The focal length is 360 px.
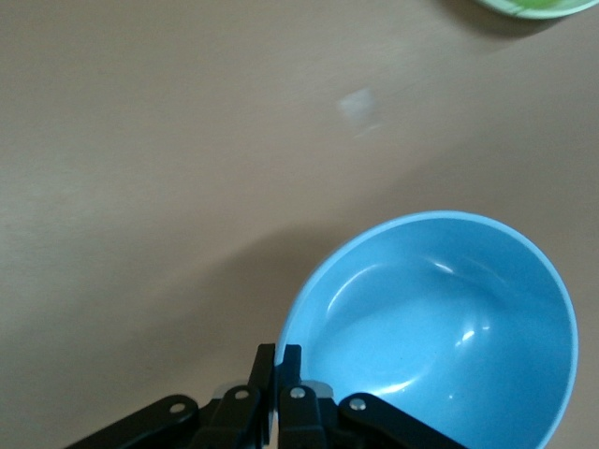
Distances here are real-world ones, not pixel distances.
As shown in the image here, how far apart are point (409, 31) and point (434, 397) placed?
0.792ft

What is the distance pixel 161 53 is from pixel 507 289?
0.807 ft

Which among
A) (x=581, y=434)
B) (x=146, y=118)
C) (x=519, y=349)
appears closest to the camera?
(x=519, y=349)

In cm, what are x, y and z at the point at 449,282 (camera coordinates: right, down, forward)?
(7.3, 2.7, 17.9)

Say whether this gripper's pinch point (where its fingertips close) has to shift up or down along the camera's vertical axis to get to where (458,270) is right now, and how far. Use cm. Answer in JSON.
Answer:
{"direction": "up", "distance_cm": 4.2}

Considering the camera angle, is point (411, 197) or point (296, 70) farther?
point (411, 197)

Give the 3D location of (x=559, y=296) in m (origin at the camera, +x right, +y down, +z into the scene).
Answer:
(0.109, 0.029, 0.152)

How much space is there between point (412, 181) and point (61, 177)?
0.250m

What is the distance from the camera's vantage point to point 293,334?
0.170 m

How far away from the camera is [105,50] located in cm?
23.0

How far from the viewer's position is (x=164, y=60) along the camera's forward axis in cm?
23.7

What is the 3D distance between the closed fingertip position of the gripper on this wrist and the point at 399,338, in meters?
0.064

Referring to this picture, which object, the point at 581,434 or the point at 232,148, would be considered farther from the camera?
the point at 581,434

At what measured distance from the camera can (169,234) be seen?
257 millimetres

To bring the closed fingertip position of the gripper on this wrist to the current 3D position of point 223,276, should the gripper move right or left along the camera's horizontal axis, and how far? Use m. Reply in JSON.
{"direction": "left", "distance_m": 0.049}

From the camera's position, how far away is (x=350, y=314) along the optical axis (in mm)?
182

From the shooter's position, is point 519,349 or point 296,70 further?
point 296,70

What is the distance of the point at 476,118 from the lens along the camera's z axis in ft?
0.926

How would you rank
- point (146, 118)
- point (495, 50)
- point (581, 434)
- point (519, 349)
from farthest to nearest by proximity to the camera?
point (581, 434) > point (495, 50) > point (146, 118) > point (519, 349)

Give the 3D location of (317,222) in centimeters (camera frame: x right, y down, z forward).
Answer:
(1.2, -0.5, 27.6)

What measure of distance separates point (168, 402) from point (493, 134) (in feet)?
0.958

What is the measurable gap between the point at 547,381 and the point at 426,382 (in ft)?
0.173

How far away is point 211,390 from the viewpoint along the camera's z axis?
286mm

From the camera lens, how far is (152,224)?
25.4cm

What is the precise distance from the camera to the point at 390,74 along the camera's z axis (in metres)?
0.264

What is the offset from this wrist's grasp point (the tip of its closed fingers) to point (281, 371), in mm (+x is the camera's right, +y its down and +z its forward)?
(2, -8, -28)

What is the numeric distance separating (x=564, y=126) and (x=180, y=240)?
320 mm
